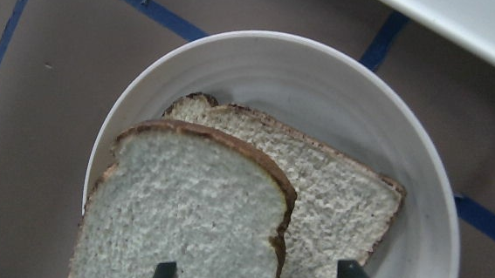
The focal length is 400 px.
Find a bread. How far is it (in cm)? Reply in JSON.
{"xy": [190, 196], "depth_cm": 18.6}
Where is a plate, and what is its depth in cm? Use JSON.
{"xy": [292, 77], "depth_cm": 20.3}
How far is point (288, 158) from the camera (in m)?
0.200
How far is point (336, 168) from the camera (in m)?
0.188
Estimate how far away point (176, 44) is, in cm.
24.7
